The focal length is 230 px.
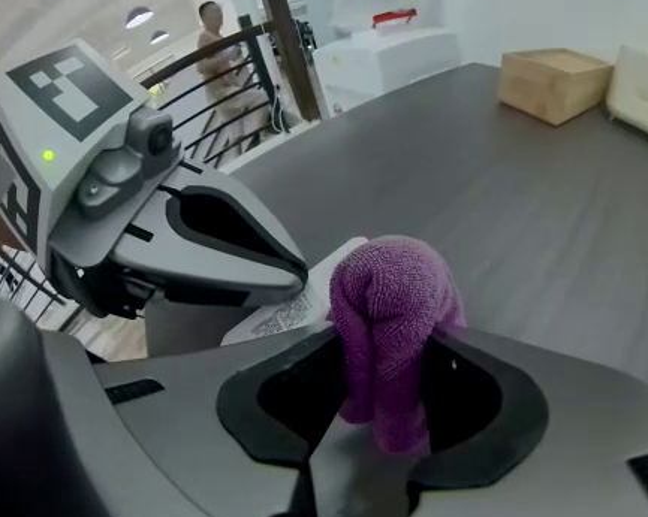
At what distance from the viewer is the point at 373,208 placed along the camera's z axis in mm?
208

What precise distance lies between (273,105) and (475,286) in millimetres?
2154

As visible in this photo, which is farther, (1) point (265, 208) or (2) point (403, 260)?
(1) point (265, 208)

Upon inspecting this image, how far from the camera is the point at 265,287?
130 mm

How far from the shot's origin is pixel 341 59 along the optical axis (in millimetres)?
389

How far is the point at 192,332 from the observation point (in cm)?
20.5

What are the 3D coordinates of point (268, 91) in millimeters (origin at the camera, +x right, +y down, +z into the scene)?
(-571, -1440, 1706)

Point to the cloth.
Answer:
[391,316]

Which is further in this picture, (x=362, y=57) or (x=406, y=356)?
(x=362, y=57)

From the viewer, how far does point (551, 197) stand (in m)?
0.137

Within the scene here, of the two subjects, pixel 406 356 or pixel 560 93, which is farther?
pixel 560 93

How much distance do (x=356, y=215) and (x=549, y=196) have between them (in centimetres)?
19.1

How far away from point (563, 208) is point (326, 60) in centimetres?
59.1

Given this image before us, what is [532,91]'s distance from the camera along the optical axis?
0.169 metres

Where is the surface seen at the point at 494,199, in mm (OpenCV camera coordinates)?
(153, -49, 162)

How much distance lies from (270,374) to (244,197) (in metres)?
0.120

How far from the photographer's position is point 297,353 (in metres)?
0.083

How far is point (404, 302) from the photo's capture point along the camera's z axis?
86 millimetres
